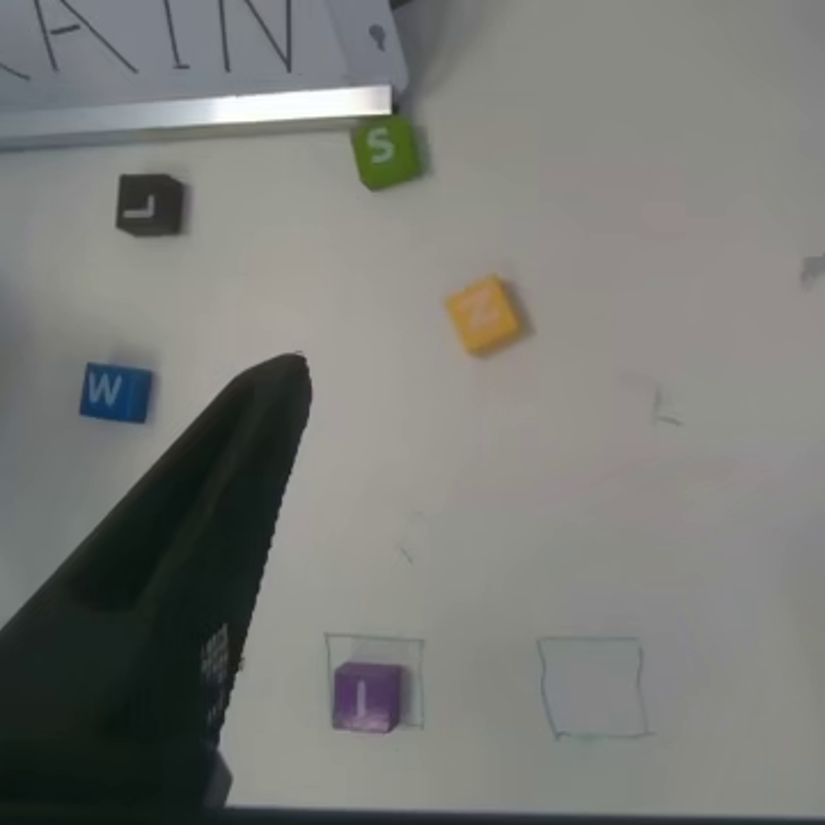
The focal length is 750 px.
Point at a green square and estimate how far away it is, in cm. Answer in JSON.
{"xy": [383, 140], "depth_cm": 37.8}
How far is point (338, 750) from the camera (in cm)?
37.7
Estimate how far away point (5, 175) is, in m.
0.43
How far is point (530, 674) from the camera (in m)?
0.37
